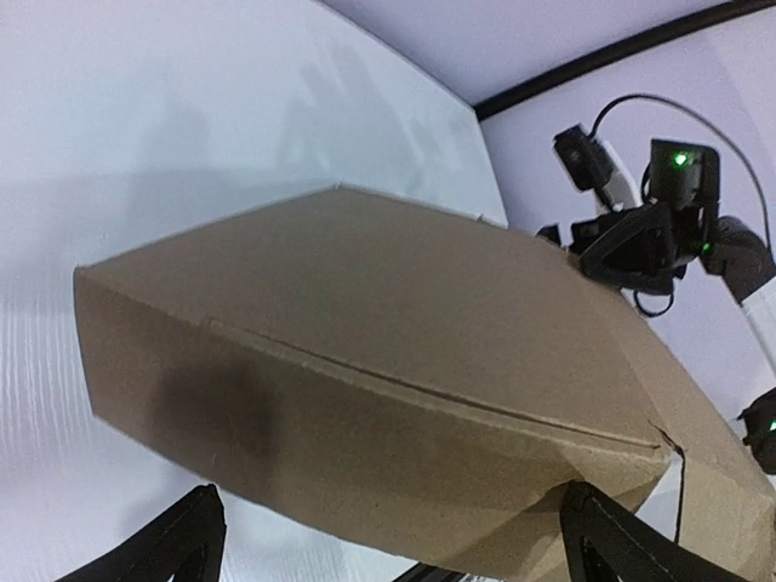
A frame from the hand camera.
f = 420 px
Q: If I want the jaws centered on the cardboard at 394,372 vertically in the wrist view, how far up or down do I go (cm)? Tell me briefly.
A: 3.1 centimeters up relative to the gripper axis.
Q: How far forward along the approach axis does the cardboard at 394,372 sit relative to the gripper's fingertips (cm)? Tell me briefly.
A: About 1.8 centimeters, forward only.
